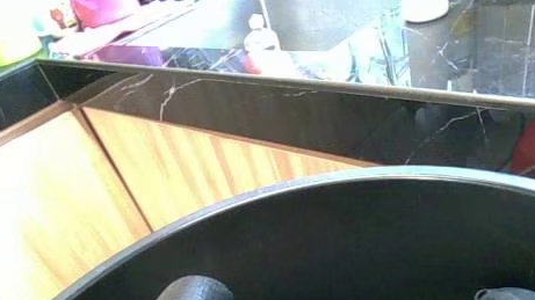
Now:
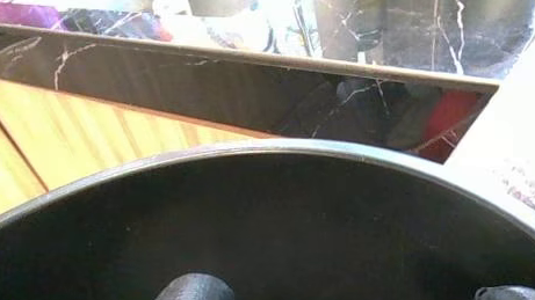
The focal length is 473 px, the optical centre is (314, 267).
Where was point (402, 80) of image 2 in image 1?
[505, 108]
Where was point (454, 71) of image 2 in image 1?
out of view
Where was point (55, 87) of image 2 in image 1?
[159, 118]
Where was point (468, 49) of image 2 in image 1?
out of view
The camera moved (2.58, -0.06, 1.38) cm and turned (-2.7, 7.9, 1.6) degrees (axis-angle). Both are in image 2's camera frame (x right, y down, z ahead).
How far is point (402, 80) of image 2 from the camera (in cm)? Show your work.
In image 1: (505, 108)
Lens distortion: small
With the camera's turn undone = (505, 108) rotated by (2.7, -7.9, -1.6) degrees = (431, 86)
Parallax in x = 431 - 402 = 29 px
Pixels from centre = 431 - 314 = 117 px
Depth = (focal length * move right - pixels from centre * move ahead) / parallax = (473 * 2.58 - 117 * 1.38) / 29 = (1220.34 - 161.46) / 29 = 1058.88 / 29 = 36.5 cm
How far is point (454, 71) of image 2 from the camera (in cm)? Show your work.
In image 1: out of view, so can't triangulate
Estimated depth: about 33.9 cm
